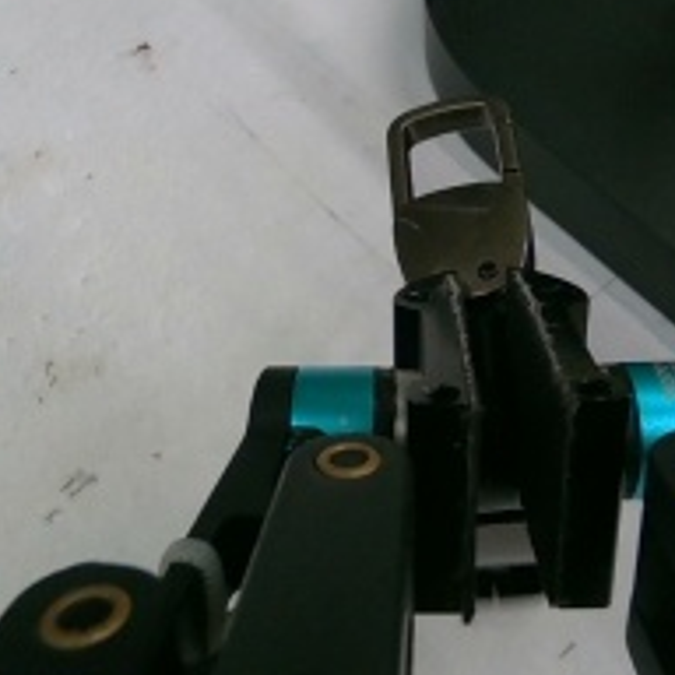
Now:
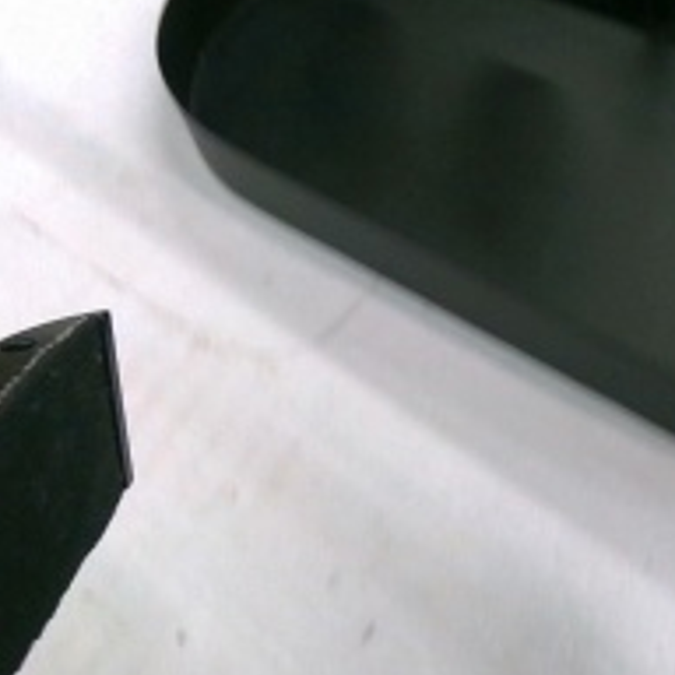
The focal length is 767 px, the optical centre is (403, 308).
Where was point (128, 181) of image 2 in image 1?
[353, 103]
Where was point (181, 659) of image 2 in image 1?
hidden
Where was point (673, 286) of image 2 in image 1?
out of view
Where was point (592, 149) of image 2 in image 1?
out of view
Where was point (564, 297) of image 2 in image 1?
out of view
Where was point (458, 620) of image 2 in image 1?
hidden
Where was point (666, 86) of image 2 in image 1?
out of view
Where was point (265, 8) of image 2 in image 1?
out of view
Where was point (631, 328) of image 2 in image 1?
out of view
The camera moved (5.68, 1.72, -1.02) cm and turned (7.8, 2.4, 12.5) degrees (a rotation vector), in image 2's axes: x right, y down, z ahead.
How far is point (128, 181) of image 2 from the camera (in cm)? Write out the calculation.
In image 1: (353, 103)
Lens distortion: small
Corrected for the turn = (353, 103) rotated by (-7.8, -2.4, -12.5) degrees = (291, 229)
Parallax in x = 291 - 128 = 163 px
Pixels from centre = 291 - 403 = -112 px
Depth = (focal length * move right - pixels from centre * move ahead) / parallax = (767 * 5.68 - (-112) * (-1.02)) / 163 = (4356.56 - 114.24) / 163 = 4242.32 / 163 = 26.0 cm
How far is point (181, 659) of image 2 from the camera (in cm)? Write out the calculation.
In image 1: hidden, so can't triangulate
Estimated depth ≈ 17.7 cm
